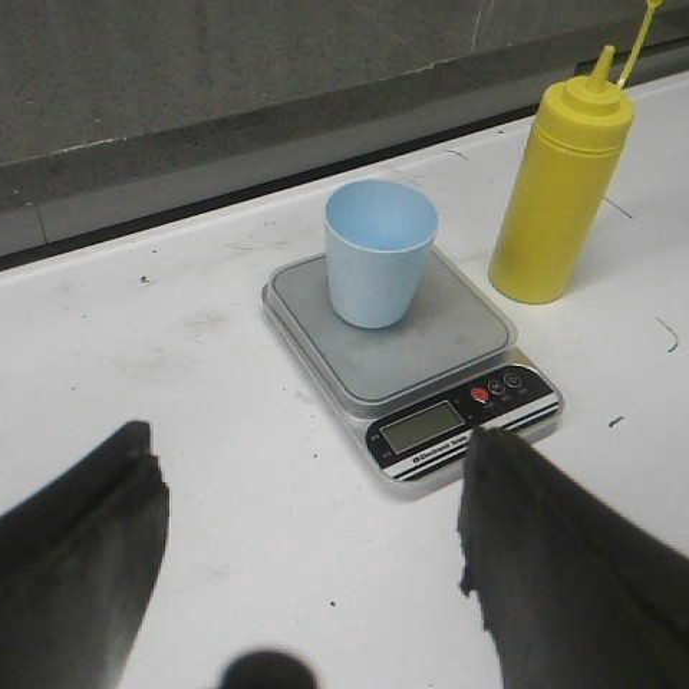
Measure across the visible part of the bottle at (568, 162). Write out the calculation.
Physical span: about 19.7 cm
Edge pixels: (523, 300), (608, 46)
Span in pixels = sqrt((608 - 523)^2 + (300 - 46)^2) = 268 px
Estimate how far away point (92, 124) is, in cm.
56.0
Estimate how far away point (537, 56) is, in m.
0.730
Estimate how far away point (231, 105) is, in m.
0.593
